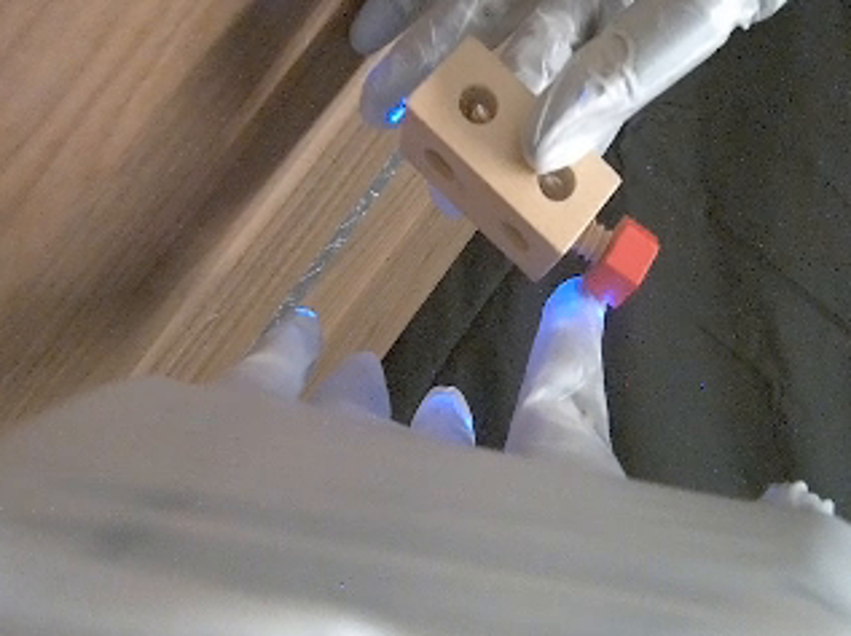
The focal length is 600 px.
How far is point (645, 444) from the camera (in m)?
0.591
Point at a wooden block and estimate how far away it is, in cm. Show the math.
Location: (532, 210)
Opposite edges: (425, 81), (578, 231)
Apparent size = √((578 − 425)² + (231 − 81)²) = 214 px
Real size ≈ 6.0 cm
Distance from the camera = focal length × real size / apparent size = 600 × 6.0 / 214 = 16.8 cm
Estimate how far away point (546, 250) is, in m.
0.173
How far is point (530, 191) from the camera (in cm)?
17.1
